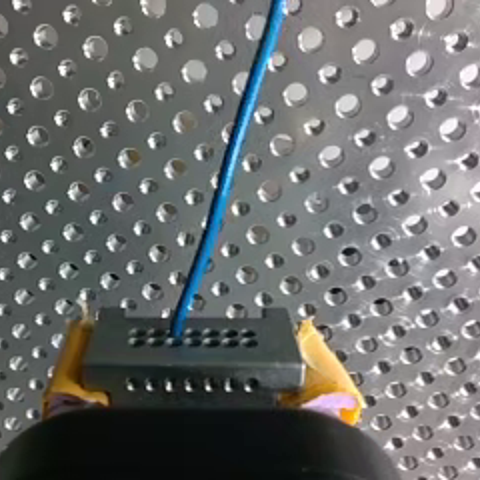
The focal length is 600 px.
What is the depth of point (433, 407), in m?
0.284
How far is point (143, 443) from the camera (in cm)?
7.8
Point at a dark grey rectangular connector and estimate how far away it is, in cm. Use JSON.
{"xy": [233, 363], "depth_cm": 11.3}
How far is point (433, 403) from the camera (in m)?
0.284
